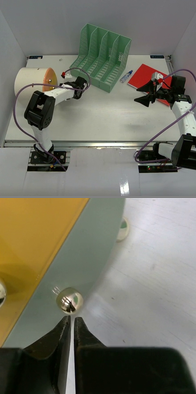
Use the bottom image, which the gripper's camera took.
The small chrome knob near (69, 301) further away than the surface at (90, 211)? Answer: Yes.
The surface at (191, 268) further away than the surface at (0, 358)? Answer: Yes.
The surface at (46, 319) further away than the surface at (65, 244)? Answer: Yes.
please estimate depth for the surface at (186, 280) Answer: 0.167 m.
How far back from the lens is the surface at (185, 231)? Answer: 0.171 m.
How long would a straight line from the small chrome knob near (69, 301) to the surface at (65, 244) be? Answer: 0.050 m.
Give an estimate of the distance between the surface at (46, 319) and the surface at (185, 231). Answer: 0.149 m.
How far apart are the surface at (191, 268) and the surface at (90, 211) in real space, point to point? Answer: 0.108 m.
